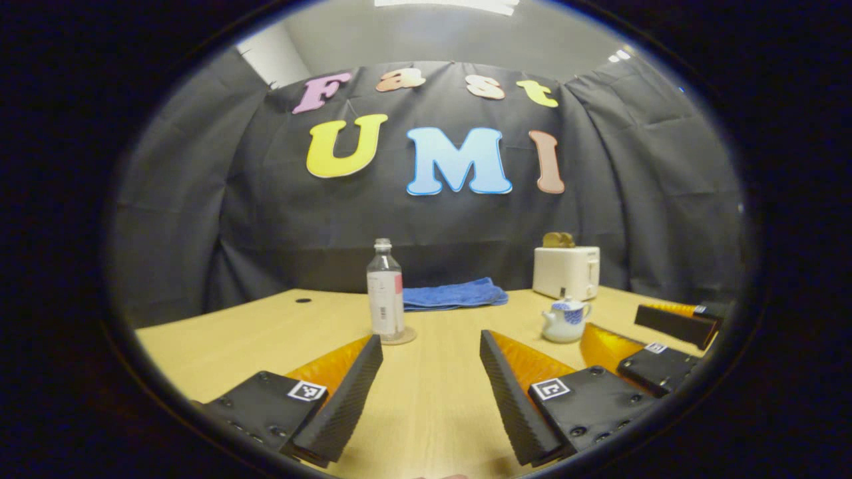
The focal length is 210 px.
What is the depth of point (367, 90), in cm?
67.0
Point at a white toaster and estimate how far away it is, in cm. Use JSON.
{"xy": [566, 270], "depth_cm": 51.8}
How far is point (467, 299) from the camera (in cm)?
59.8
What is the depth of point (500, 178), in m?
0.705
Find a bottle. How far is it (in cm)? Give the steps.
Position in the image: (383, 268)
Endpoints: (367, 290), (402, 288)
Size in pixels = sqrt((402 - 367)^2 + (290 - 288)^2) = 35 px
Actual size ≈ 6.1 cm
Depth = focal length * actual size / size in pixels = 210 * 6.1 / 35 = 36.6 cm
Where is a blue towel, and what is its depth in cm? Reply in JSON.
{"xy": [477, 293], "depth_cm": 62.9}
